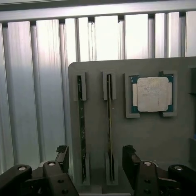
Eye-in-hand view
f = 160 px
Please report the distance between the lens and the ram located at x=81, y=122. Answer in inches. It's about 7.9 in away.
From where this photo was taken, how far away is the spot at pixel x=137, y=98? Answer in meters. 0.203 m, roughly.
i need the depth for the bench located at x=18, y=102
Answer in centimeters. 22.0 cm from the camera.
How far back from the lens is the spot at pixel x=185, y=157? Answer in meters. 0.226 m, roughly.
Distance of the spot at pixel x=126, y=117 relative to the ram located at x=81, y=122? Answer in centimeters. That's roughly 5.7 cm.
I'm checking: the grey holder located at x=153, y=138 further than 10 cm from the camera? Yes.
